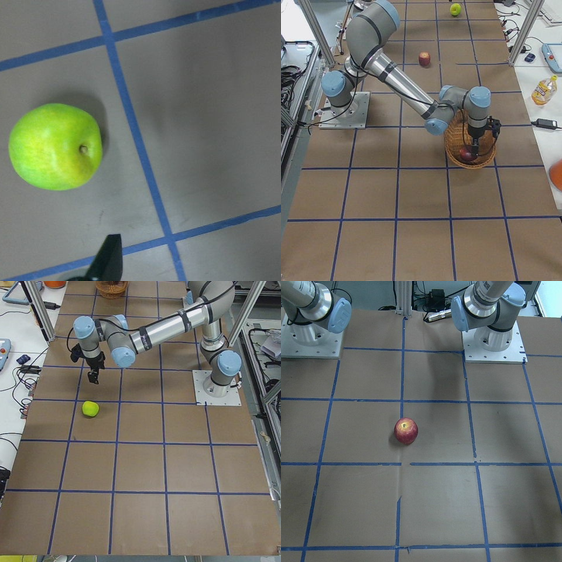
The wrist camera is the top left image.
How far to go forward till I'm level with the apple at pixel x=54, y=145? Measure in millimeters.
about 81mm
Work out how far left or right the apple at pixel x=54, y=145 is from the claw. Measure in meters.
left: 0.124m
